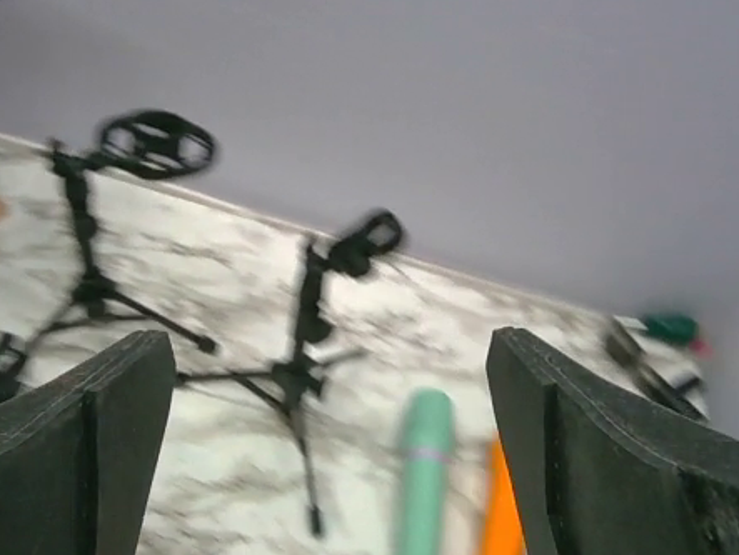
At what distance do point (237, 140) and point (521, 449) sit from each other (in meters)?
0.643

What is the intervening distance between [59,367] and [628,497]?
592mm

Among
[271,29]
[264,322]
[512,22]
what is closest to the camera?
[512,22]

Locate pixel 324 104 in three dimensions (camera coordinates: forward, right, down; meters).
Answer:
(0.660, -0.046, -0.176)

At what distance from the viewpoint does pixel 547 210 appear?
689mm

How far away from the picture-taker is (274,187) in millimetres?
752

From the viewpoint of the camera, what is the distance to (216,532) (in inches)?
20.04

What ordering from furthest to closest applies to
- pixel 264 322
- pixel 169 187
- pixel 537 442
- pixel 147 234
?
1. pixel 169 187
2. pixel 147 234
3. pixel 264 322
4. pixel 537 442

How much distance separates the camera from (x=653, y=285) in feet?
2.384

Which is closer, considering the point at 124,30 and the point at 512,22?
the point at 512,22

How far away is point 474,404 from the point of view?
64.0 cm

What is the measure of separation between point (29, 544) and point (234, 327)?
571 mm

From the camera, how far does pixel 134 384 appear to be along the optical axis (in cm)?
12.4

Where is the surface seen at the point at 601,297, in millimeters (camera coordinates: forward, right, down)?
(755, 265, 23)

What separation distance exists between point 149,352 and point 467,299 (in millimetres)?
625

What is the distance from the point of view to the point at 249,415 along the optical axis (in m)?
0.584

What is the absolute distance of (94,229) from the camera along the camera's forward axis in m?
0.510

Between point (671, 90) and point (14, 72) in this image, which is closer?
point (671, 90)

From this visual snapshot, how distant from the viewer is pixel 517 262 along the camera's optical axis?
2.454 ft

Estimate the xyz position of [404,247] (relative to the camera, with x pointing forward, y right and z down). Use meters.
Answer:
(0.770, 0.041, -0.036)

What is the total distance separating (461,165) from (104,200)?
40.2cm

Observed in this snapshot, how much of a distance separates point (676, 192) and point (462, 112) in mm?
223

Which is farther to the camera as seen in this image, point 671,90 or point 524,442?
point 671,90
